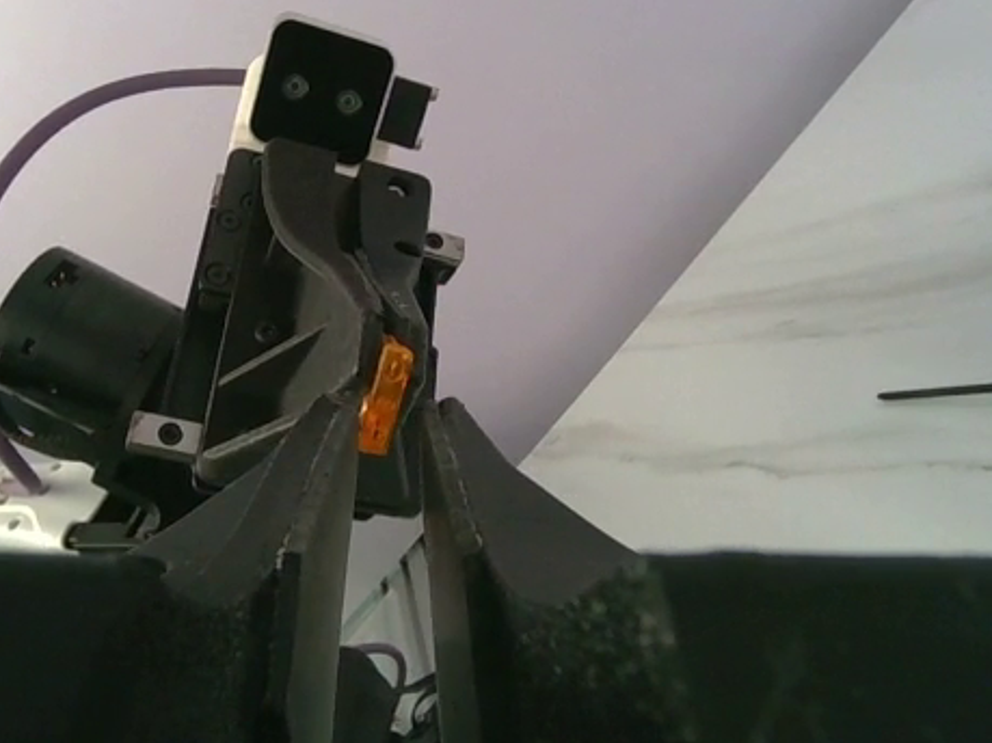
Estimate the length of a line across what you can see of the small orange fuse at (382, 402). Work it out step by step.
Actual size ≈ 2.0 cm
Opposite edges: (369, 452), (399, 344)
Size in pixels = √((399 − 369)² + (452 − 344)²) = 112 px
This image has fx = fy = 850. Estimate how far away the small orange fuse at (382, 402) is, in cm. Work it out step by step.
Depth = focal length × actual size ÷ size in pixels = 850 × 2.0 ÷ 112 = 15.2 cm
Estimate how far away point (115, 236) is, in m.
0.690
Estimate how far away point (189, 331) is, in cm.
23.7
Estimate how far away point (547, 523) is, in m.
0.088
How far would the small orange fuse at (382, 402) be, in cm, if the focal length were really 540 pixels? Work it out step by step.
Depth = focal length × actual size ÷ size in pixels = 540 × 2.0 ÷ 112 = 9.6 cm
